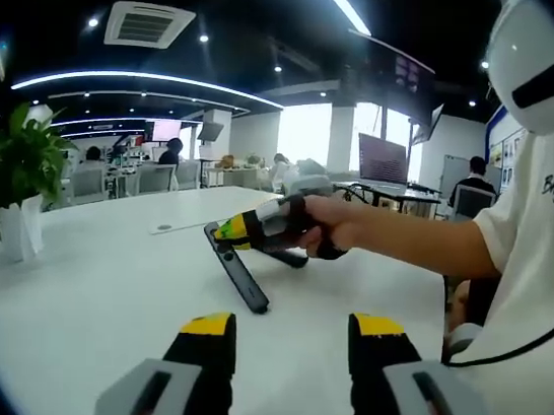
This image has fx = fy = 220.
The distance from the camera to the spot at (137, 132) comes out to 526.5 cm.
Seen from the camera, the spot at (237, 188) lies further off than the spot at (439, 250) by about 106.0 cm.
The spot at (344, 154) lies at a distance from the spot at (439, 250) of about 479.3 cm.
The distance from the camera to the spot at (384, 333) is 7.7 cm.
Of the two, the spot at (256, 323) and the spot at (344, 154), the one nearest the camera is the spot at (256, 323).
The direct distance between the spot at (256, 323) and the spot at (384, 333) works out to 17.0 cm.
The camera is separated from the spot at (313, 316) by 22.9 cm.
